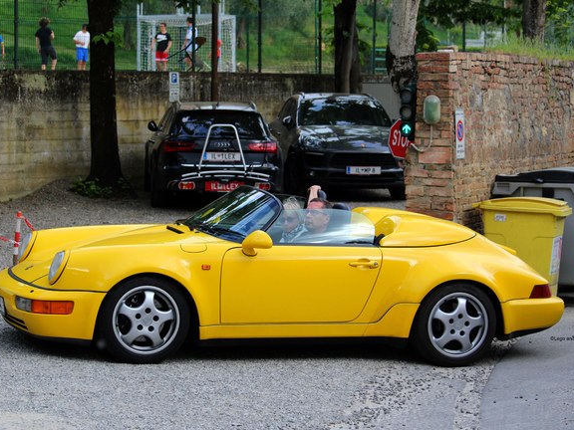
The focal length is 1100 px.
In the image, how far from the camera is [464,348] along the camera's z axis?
323 inches

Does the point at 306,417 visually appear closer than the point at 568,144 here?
Yes

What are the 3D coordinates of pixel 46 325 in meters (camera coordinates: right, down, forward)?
(-1.67, 0.77, 7.58)

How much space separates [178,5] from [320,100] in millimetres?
3078

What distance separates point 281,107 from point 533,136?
27.3 ft

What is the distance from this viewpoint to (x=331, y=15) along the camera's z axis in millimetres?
25289

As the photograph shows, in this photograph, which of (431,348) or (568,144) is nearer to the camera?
(431,348)

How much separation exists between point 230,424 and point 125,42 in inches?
611

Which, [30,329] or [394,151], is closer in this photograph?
[30,329]

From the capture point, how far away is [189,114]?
17052 mm

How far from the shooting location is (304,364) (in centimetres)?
804

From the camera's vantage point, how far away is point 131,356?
7652 millimetres

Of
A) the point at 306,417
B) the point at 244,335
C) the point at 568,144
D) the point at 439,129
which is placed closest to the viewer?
the point at 306,417

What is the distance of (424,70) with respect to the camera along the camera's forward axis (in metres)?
12.0

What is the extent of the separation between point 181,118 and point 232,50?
7.78m

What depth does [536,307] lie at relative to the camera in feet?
27.4

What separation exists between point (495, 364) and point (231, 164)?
28.1 feet

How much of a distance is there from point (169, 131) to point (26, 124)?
131 inches

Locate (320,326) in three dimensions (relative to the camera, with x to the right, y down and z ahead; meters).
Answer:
(0.24, 0.82, 8.01)

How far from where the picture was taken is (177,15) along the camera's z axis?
25529 millimetres

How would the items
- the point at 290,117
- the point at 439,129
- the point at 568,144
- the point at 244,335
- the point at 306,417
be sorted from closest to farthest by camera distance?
the point at 306,417
the point at 244,335
the point at 439,129
the point at 568,144
the point at 290,117

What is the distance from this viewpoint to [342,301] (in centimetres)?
800

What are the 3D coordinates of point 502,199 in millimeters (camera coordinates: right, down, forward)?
(2245, -161, 11415)
